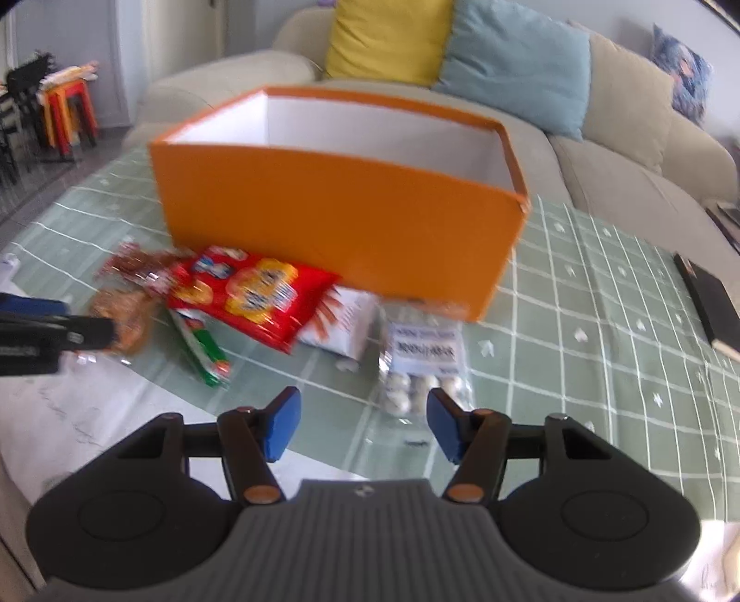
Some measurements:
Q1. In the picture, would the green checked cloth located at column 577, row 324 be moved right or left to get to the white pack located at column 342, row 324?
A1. left

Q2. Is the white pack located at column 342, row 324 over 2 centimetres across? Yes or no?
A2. yes

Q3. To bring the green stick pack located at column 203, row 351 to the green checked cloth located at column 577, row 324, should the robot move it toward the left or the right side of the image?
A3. right

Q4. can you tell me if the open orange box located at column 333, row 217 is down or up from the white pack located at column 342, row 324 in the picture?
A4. up

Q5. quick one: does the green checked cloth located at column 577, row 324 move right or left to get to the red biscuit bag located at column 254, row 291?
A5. left

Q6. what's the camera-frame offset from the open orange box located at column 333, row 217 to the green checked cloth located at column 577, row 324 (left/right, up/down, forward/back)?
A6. 22.5 centimetres right; 7.7 centimetres down; 5.2 centimetres forward

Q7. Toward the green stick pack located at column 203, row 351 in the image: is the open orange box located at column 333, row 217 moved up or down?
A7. down

